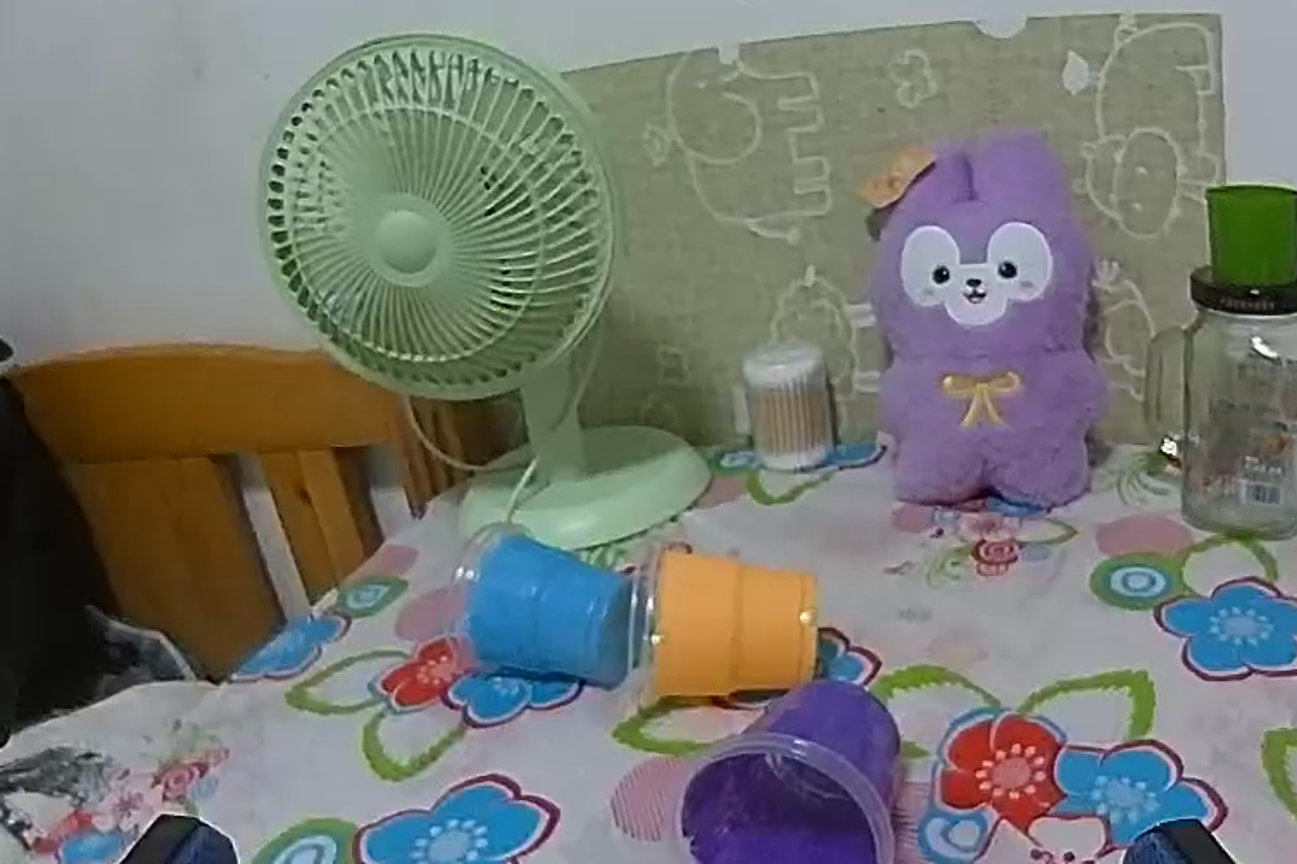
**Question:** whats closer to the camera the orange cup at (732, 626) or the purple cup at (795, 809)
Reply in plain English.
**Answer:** The purple cup is closer to the camera.

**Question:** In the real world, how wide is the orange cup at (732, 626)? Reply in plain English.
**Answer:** roughly 7.2 cm

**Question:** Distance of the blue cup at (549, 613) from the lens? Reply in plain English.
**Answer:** It's about 49.8 cm away.

